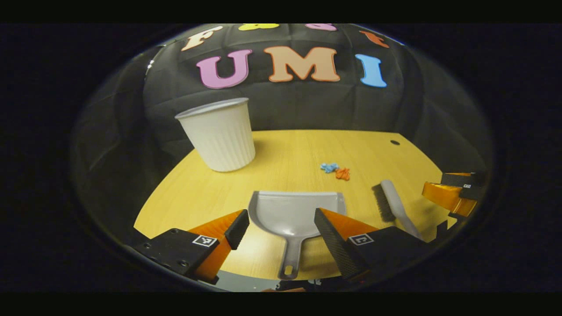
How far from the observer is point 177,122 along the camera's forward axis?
0.60 meters

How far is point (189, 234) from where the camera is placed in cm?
7.2

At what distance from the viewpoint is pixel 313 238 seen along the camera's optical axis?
0.23 metres

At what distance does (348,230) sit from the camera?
0.09 m

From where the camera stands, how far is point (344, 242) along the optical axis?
7.4cm

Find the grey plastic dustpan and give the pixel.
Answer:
(295,215)

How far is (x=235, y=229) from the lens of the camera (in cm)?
10.6

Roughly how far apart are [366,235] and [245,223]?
0.403ft

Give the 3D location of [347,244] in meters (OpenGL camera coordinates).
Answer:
(0.045, -0.066, -0.070)

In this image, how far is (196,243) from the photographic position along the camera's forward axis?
63mm

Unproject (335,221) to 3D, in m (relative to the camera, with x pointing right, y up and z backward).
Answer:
(0.052, -0.066, -0.112)

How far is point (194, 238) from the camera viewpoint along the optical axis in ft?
0.22

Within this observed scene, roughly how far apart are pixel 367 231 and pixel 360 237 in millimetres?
20
